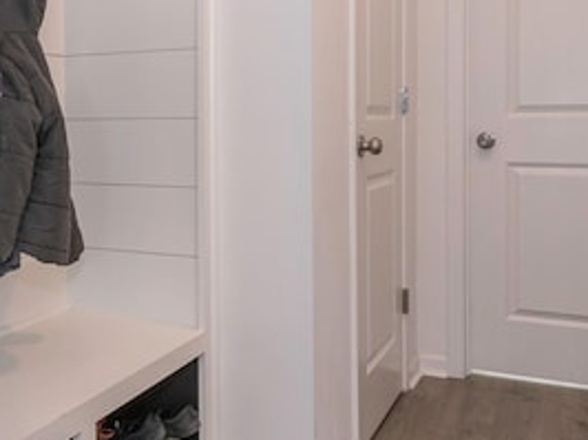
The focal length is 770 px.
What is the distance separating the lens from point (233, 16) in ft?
6.19

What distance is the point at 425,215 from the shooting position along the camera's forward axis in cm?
313

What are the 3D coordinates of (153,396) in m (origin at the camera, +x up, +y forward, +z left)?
(-0.47, 2.07, 0.38)

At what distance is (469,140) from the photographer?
3090 mm

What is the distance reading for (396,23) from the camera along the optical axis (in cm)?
270

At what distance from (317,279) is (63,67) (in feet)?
2.91

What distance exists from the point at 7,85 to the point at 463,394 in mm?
2051

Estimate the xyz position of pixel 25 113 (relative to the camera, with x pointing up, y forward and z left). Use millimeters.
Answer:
(223, 1545, 566)

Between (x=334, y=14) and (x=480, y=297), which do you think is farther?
(x=480, y=297)

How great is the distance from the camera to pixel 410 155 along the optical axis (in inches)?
116

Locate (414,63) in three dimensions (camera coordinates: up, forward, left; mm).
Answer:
(592, 2983, -434)

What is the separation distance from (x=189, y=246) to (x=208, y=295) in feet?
0.43

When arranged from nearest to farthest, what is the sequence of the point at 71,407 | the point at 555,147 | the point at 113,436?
the point at 71,407 < the point at 113,436 < the point at 555,147

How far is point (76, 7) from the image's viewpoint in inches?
78.9

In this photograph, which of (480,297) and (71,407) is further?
(480,297)

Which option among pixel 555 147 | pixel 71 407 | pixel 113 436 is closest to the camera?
pixel 71 407

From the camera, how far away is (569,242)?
9.99 feet

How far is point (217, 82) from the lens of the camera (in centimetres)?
192

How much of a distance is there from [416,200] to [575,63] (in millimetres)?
732

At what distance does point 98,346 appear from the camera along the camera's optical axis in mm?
1797

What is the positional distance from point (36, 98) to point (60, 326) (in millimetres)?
649

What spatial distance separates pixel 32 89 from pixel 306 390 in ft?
3.18
